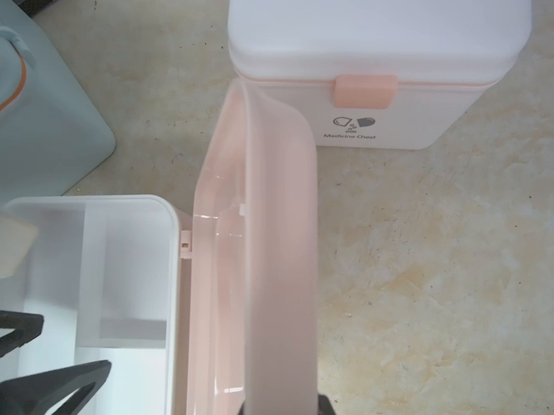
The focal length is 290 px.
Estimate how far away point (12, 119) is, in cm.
24.5
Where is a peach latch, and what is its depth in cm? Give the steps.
Position in the image: (366, 90)
Edge pixels: (332, 92), (396, 92)
Apparent size = 396 - 332 = 64 px
Physical size ≈ 4.6 cm
Distance from the camera = focal length · physical size / apparent size = 290 · 4.6 / 64 = 20.8 cm
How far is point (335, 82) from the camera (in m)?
0.213
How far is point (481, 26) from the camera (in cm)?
18.4
